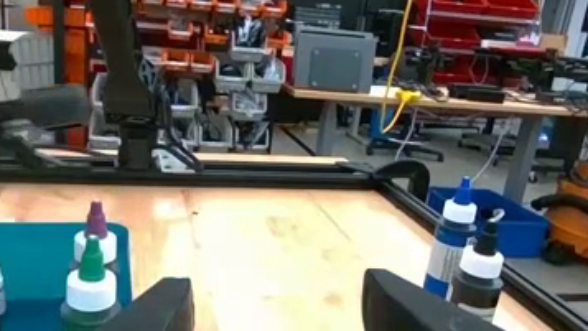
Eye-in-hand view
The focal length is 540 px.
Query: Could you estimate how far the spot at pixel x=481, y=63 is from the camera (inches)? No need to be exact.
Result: 145 in
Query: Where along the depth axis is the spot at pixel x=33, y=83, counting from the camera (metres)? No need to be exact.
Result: 2.55 m
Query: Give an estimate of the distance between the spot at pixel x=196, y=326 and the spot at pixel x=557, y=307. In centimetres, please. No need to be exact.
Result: 33 cm
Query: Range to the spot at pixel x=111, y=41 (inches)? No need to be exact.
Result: 24 in
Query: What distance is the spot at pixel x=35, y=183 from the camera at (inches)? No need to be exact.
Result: 27 in
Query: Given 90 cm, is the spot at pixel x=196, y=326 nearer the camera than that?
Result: yes
